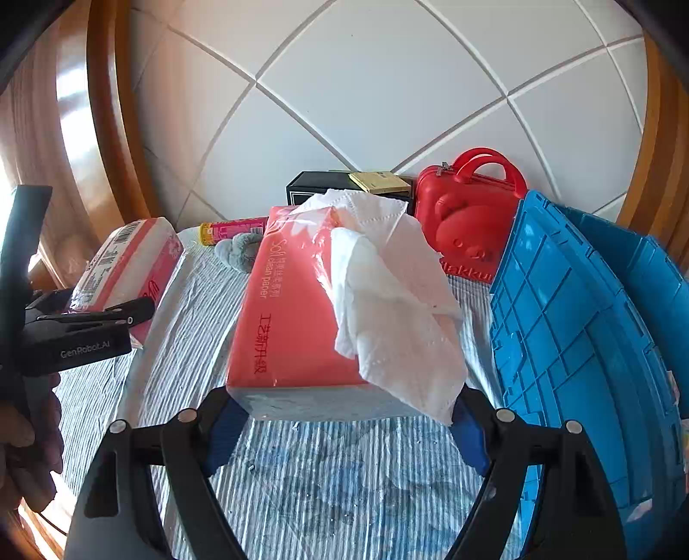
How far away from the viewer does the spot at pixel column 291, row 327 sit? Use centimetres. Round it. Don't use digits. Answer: nine centimetres
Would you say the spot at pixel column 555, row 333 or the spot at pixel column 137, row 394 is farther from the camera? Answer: the spot at pixel column 137, row 394
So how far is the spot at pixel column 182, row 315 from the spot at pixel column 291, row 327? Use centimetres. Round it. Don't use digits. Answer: fifty-six centimetres
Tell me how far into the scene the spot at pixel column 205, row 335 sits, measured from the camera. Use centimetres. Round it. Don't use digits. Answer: forty-eight centimetres
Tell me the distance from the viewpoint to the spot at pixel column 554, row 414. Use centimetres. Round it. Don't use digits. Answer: nineteen centimetres
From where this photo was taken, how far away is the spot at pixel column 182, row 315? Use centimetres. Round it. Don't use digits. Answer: fifty-two centimetres
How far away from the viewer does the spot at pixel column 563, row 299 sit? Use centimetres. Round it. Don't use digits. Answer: twenty centimetres
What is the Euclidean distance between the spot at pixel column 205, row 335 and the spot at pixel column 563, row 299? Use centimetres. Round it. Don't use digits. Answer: fifty-nine centimetres
